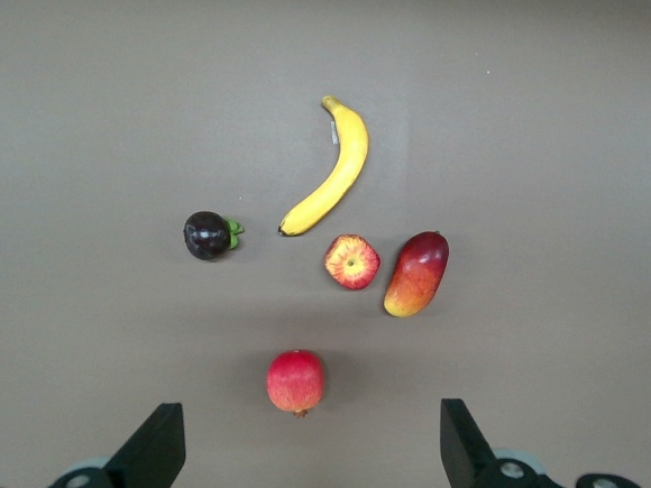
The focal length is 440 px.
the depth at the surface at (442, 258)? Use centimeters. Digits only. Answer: 55
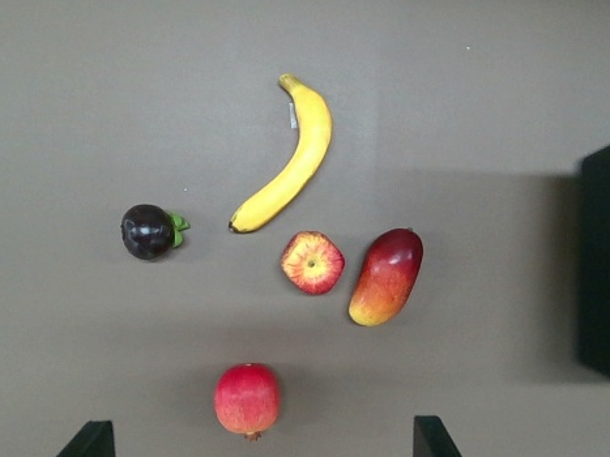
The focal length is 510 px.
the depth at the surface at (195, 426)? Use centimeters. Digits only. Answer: 62
